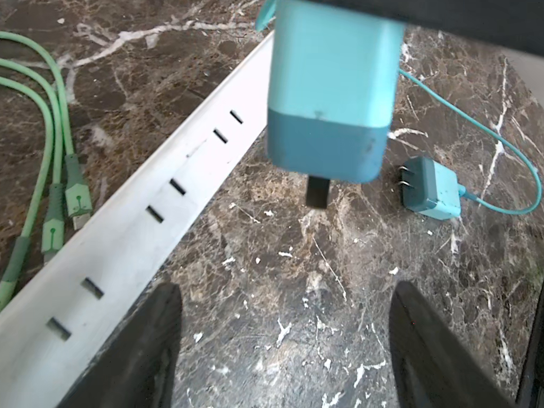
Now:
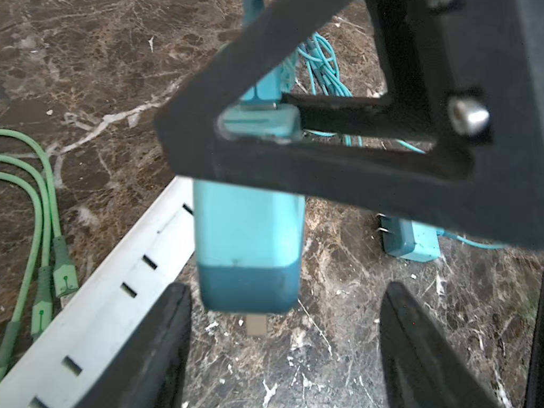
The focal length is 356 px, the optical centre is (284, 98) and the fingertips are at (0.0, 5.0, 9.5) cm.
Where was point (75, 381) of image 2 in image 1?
[96, 305]
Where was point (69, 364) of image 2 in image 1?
[89, 287]
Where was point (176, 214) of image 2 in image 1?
[207, 139]
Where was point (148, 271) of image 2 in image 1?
[175, 196]
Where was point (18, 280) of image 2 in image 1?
[27, 194]
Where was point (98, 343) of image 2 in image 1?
[121, 267]
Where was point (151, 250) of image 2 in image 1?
[179, 175]
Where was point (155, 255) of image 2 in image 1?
[184, 180]
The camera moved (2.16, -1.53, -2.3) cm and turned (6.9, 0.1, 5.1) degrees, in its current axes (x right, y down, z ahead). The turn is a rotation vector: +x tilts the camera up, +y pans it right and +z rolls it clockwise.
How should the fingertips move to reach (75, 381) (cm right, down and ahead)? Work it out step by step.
In image 1: (96, 305)
Lens distortion: small
With the camera's turn undone = (96, 305) rotated by (-6.9, -0.1, -5.1) degrees = (102, 385)
Parallax in x = 102 - 75 = 27 px
Pixels from centre = 102 - 284 = -182 px
Depth = (focal length · move right - pixels from centre · move ahead) / parallax = (356 · 2.16 - (-182) · (-2.3)) / 27 = (768.96 - 418.6) / 27 = 350.36 / 27 = 13.0 cm
Right of the camera ≈ -7.7 cm
Down from the camera ≈ 9.7 cm
From the fingertips = (right, down, depth) - fingertips = (-7.7, 9.7, 13.0) - (0.0, 5.0, 9.5) = (-7.7, 4.7, 3.5) cm
Would closing now pinch that exact spot? no
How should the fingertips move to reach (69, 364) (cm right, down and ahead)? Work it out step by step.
In image 1: (89, 287)
Lens distortion: small
With the camera's turn undone = (89, 287) rotated by (-6.9, -0.1, -5.1) degrees = (94, 365)
Parallax in x = 94 - 69 = 25 px
Pixels from centre = 94 - 284 = -190 px
Depth = (focal length · move right - pixels from centre · move ahead) / parallax = (356 · 2.16 - (-190) · (-2.3)) / 25 = (768.96 - 437) / 25 = 331.96 / 25 = 13.3 cm
Right of the camera ≈ -8.1 cm
Down from the camera ≈ 9.3 cm
From the fingertips = (right, down, depth) - fingertips = (-8.1, 9.3, 13.3) - (0.0, 5.0, 9.5) = (-8.1, 4.3, 3.8) cm
Would closing now pinch that exact spot? no
